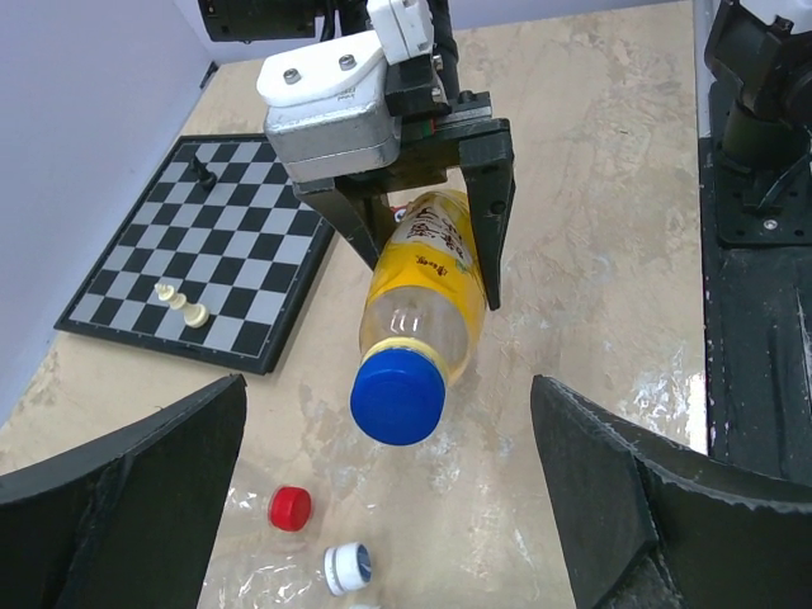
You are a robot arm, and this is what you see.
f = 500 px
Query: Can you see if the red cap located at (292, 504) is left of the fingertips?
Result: Yes
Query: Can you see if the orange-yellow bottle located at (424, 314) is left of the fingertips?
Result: No
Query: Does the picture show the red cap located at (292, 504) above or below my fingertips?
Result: Below
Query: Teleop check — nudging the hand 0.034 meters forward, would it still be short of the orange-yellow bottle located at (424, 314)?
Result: Yes
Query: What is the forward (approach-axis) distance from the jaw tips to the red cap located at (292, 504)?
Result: 0.056 meters
